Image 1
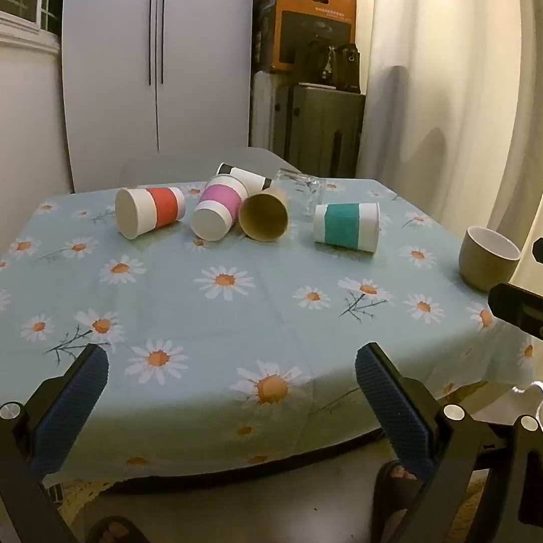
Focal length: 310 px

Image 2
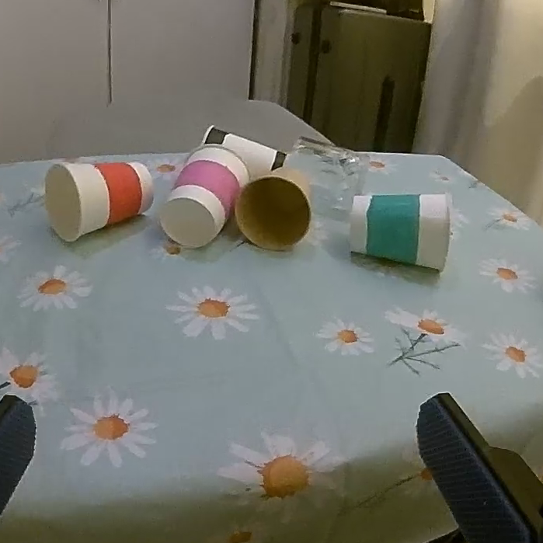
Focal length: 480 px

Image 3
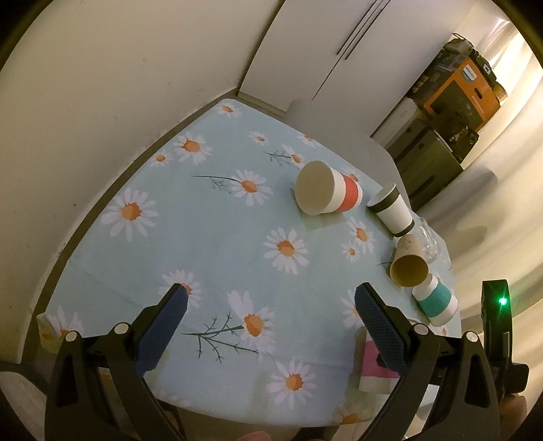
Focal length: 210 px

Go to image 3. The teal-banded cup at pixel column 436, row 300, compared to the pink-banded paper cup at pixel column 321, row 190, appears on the right side in the image.
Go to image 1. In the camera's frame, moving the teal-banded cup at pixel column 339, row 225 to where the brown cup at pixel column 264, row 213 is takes 10.0 cm left, 2.0 cm up and 3.9 cm forward.
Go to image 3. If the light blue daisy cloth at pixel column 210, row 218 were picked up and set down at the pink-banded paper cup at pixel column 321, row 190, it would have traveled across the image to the right.
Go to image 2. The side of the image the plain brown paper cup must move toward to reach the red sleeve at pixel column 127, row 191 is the left.
